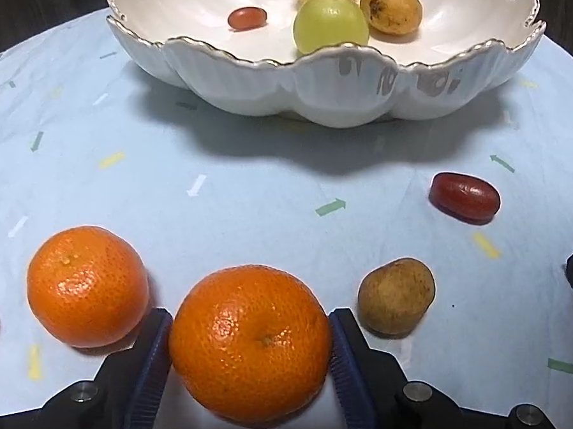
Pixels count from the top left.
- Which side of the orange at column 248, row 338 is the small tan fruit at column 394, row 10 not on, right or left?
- Left
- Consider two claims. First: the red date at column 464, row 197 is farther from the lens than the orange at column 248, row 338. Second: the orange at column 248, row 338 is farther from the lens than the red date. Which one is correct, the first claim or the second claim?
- The first claim
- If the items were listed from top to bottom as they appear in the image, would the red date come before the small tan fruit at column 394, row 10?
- No
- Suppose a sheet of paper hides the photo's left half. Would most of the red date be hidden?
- No
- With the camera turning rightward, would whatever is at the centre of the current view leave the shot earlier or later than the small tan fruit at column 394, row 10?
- Earlier
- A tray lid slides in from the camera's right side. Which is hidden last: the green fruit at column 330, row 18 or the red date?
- The green fruit
